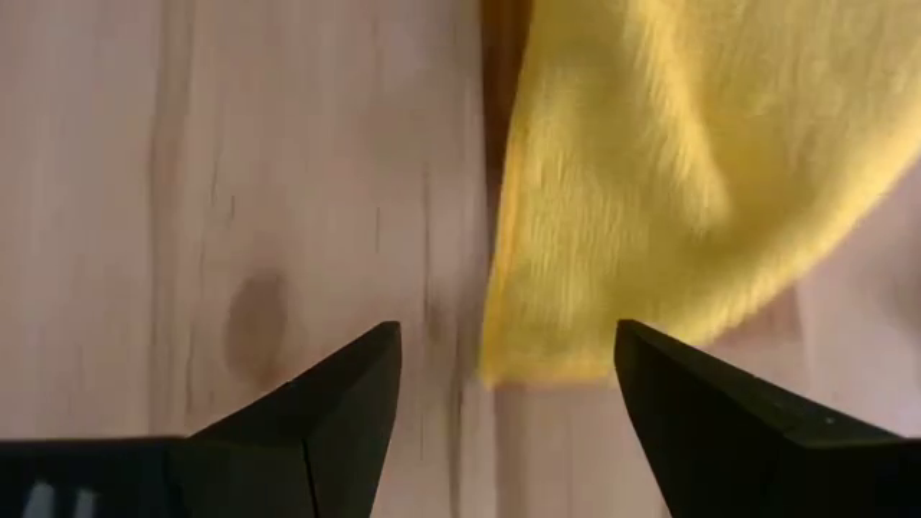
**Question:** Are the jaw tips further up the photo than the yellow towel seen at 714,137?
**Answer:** no

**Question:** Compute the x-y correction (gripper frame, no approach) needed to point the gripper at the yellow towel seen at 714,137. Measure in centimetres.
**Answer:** 5.8 cm to the right and 4.2 cm up

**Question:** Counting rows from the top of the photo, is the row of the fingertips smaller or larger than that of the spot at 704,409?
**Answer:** smaller

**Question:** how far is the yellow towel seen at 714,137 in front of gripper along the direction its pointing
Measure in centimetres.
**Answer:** 3.8 cm

